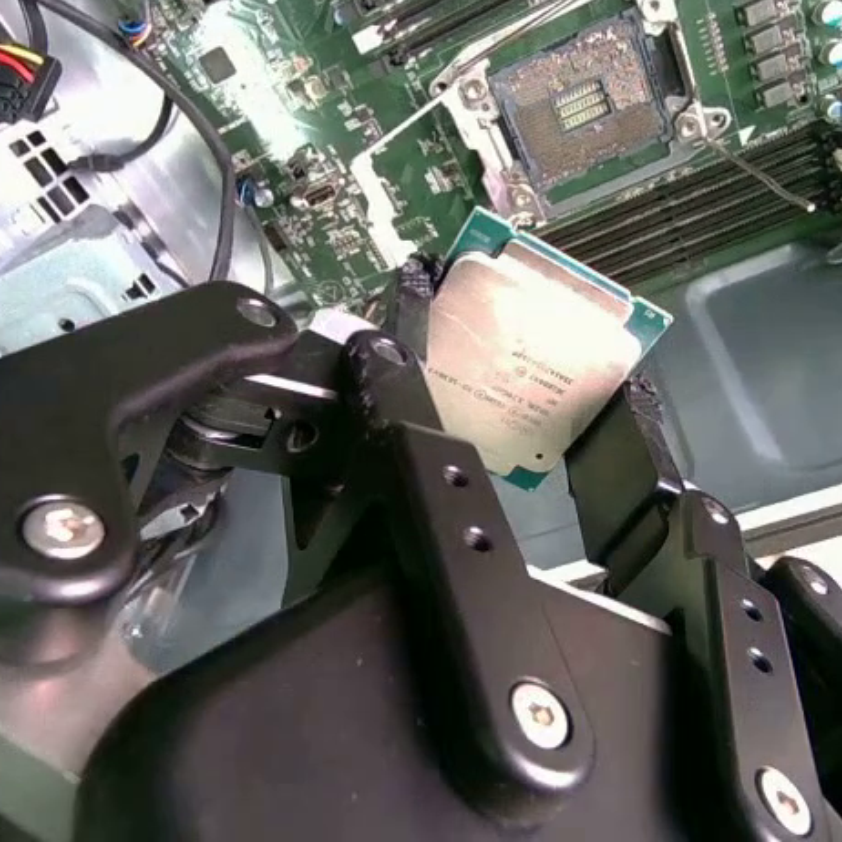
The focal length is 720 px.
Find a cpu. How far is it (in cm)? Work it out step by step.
Position in the image: (533, 358)
Endpoints: (439, 275), (600, 410)
Span in the image = sqrt((600 - 439)^2 + (410 - 275)^2) = 210 px
True span ≈ 4.3 cm
Distance from the camera = focal length * true span / span in the image = 720 * 4.3 / 210 = 14.7 cm
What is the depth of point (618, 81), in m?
0.273
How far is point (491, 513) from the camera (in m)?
0.084
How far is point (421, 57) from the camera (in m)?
0.271
